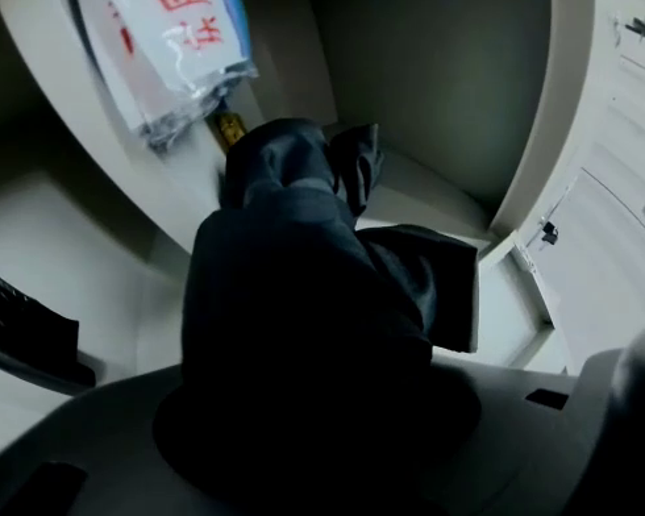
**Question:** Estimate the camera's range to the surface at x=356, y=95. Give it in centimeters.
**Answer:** 27

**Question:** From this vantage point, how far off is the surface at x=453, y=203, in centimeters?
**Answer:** 19

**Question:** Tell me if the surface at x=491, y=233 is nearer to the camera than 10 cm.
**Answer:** No

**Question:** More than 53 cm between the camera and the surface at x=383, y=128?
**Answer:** No

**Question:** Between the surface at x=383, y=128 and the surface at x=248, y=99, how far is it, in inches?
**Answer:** 10

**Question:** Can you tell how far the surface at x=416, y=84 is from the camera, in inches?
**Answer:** 6

